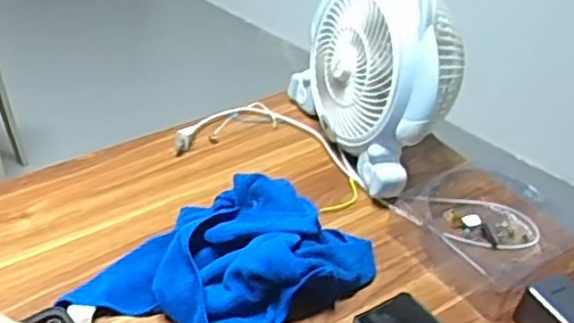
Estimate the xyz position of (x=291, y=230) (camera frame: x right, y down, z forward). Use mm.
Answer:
(4, 71, 695)

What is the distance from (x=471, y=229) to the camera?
2.702 feet

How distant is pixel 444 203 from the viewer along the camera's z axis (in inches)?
33.96

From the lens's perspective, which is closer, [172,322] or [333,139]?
[172,322]

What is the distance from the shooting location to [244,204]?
73.3cm

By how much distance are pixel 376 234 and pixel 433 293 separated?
0.317 ft

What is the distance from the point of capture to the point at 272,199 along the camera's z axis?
28.59 inches

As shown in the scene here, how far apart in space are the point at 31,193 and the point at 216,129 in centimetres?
26.7

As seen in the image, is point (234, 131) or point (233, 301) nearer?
point (233, 301)

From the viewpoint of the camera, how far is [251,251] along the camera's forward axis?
667 mm

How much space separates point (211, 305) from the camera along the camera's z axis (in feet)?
2.156

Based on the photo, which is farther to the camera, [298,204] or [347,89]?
[347,89]

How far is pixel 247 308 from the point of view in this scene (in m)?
0.666

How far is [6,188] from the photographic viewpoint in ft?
2.561

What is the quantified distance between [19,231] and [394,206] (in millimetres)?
430

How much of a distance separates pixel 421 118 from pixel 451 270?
0.174 meters

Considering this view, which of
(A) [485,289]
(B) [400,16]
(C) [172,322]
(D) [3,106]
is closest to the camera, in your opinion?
(C) [172,322]

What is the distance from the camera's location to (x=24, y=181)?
793mm

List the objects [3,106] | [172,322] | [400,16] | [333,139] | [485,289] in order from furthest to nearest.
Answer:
[3,106] → [333,139] → [400,16] → [485,289] → [172,322]

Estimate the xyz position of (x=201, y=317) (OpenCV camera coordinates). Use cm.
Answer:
(-8.2, 15.0, 64.0)

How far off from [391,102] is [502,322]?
275mm

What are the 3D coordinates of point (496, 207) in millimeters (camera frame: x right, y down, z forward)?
(260, 59, 861)

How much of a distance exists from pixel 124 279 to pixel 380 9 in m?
0.426
